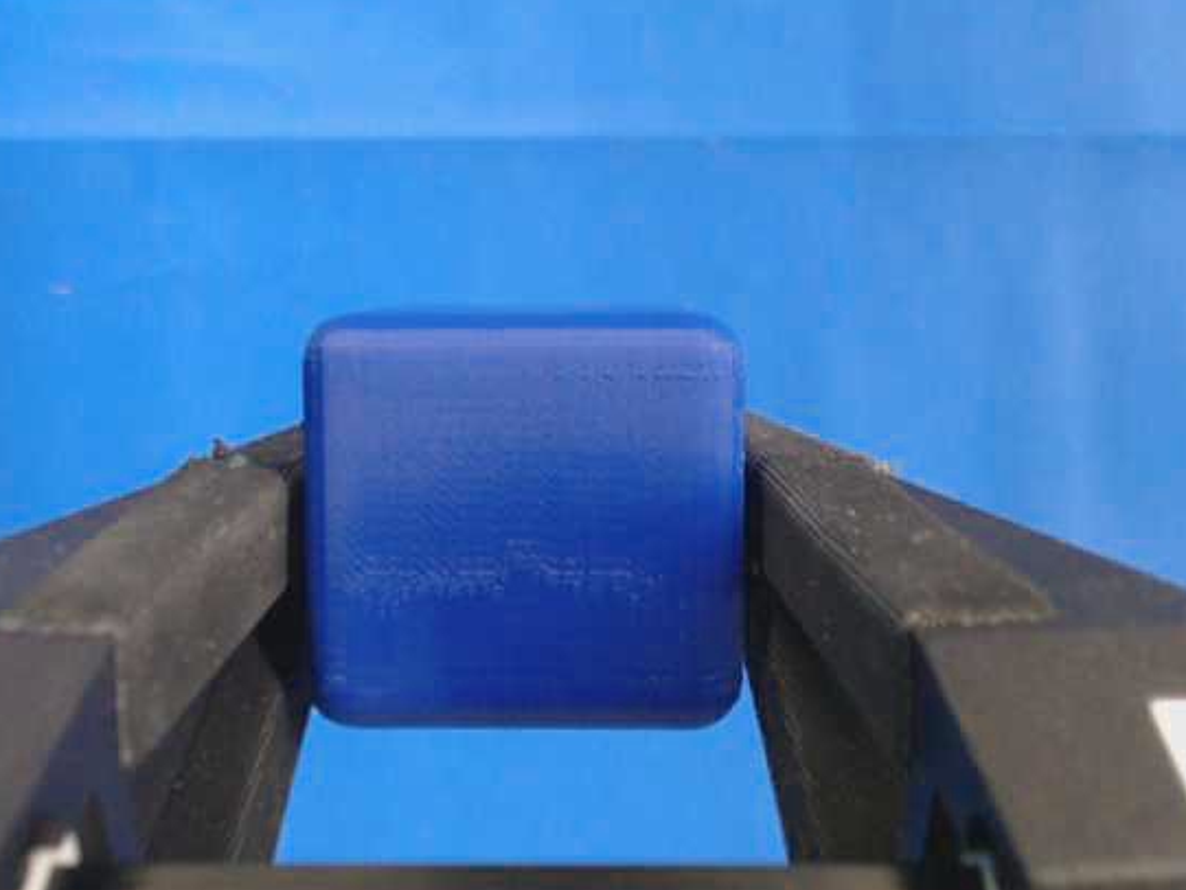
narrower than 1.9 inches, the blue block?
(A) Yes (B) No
(A) Yes

